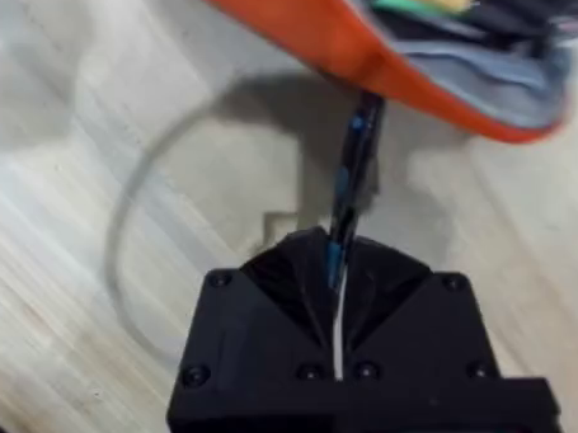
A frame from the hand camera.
Which of these is closer to the viewer: the spot at [107, 9] or the spot at [118, 359]?
the spot at [107, 9]

